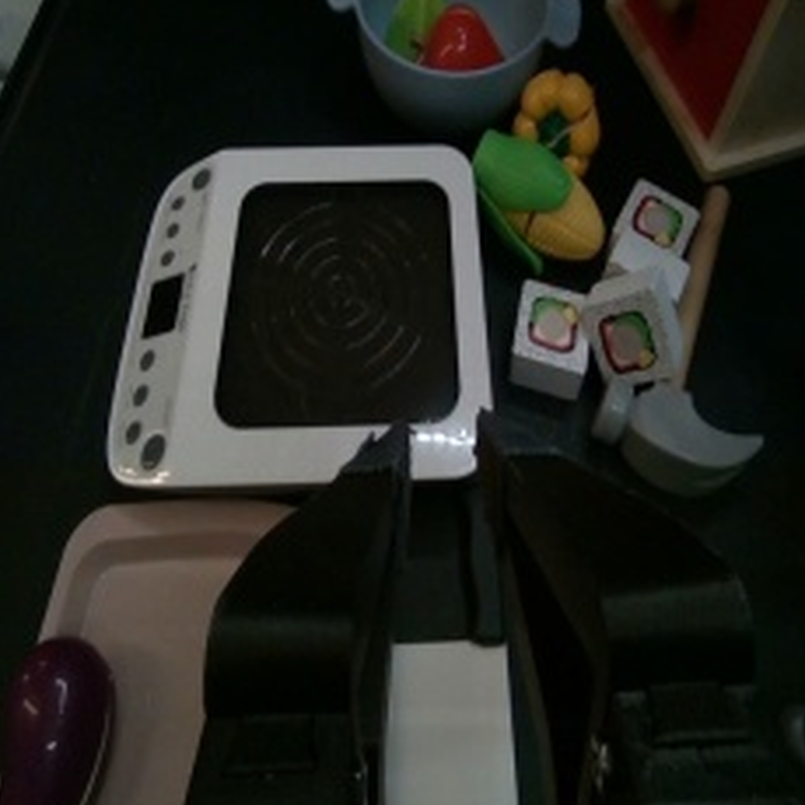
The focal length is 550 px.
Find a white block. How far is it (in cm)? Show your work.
Position in the image: (547, 355)
Opposite edges: (514, 333), (587, 346)
Apparent size = sqrt((587 - 514)^2 + (346 - 333)^2) = 74 px
Actual size ≈ 3.5 cm
Depth = focal length * actual size / apparent size = 550 * 3.5 / 74 = 26.0 cm
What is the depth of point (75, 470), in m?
0.26
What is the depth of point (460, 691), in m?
0.22
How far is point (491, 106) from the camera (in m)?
0.32
